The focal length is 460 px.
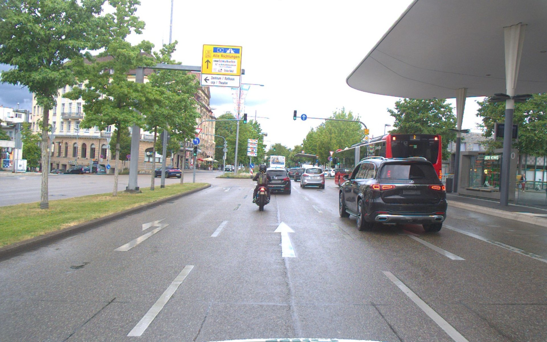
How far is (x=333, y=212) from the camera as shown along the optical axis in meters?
16.0

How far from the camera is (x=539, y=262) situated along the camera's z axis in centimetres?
790

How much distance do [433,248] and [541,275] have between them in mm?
2361

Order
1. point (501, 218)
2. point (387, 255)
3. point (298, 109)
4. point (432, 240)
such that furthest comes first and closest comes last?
point (298, 109), point (501, 218), point (432, 240), point (387, 255)

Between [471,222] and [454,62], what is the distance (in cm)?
1395

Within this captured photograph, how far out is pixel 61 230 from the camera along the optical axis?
9675 millimetres

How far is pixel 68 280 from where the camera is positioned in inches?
244

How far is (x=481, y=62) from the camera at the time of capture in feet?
81.2

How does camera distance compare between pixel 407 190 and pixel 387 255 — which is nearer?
pixel 387 255

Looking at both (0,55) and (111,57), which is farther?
(111,57)

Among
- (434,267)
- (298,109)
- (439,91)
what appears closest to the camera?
(434,267)

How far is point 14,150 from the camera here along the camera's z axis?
167 ft

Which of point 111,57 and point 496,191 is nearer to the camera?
point 111,57

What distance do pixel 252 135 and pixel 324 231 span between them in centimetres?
6608

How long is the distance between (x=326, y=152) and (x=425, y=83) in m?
36.7

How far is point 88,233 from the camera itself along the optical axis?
1021 cm

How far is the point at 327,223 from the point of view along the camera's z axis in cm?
1291

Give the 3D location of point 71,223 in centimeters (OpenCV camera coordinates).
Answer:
(-481, 124, 1075)

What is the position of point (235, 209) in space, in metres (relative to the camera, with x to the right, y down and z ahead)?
(-1.52, 1.41, 16.30)

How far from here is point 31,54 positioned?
13185 millimetres

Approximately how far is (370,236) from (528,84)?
24100 millimetres

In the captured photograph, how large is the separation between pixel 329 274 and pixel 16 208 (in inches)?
486

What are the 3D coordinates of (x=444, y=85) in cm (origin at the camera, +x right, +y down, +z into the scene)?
(1142, -540, 3163)
